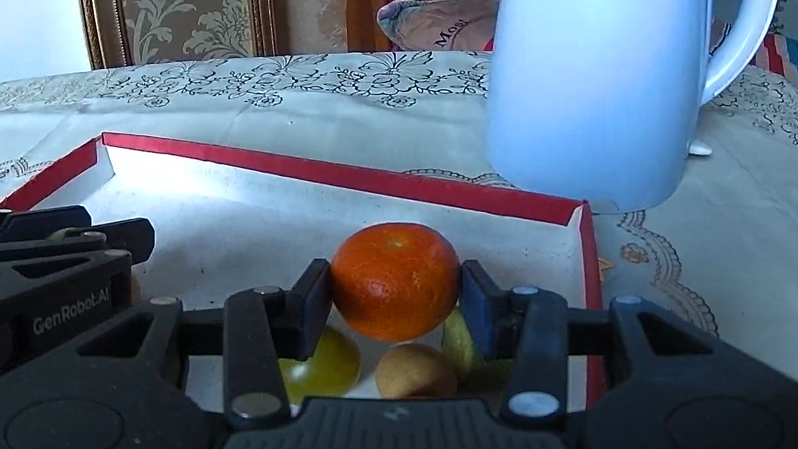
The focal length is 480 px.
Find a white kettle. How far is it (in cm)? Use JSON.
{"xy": [604, 71], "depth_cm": 24.6}
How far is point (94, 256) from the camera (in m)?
0.113
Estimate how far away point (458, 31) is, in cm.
95.1
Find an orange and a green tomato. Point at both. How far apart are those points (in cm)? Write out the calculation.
Orange: at (393, 272), depth ≈ 12.8 cm
Green tomato: at (330, 372), depth ≈ 14.7 cm
Difference across the image ≈ 4.6 cm
Depth difference = 14.7 - 12.8 = 1.9 cm
Straight-line distance = sqrt(difference across the image^2 + depth difference^2) = sqrt(4.6^2 + 1.9^2) = 5.0 cm
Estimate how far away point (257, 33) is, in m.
1.000
